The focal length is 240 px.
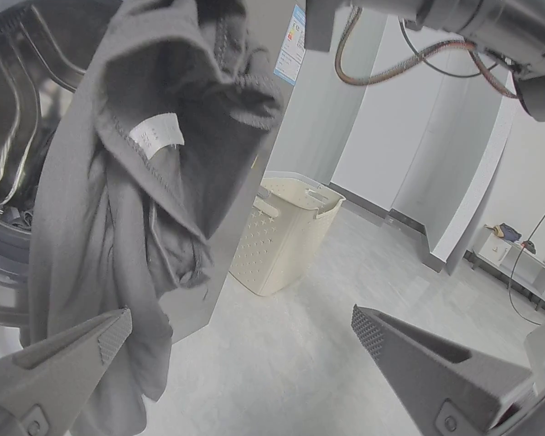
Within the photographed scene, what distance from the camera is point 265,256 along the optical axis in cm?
72.4

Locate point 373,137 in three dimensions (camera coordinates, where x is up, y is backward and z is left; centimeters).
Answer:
(78.6, -223.1, -103.3)

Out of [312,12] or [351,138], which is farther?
[351,138]

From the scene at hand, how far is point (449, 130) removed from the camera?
1962mm

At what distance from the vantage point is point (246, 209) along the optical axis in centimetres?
43.4

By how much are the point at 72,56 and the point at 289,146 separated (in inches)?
54.43

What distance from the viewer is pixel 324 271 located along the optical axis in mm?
1095

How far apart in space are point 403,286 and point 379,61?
81.44 inches

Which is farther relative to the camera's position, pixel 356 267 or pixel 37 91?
pixel 356 267

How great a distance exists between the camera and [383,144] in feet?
7.230

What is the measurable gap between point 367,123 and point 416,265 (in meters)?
1.431

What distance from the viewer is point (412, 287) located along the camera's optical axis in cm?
125.4

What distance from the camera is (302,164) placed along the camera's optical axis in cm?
184.5

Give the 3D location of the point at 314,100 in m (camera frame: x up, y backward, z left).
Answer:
(0.792, -1.501, -0.301)

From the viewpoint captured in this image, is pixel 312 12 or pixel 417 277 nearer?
pixel 312 12

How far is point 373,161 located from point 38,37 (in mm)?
2528

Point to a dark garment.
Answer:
(127, 206)

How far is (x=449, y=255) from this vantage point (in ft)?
5.167
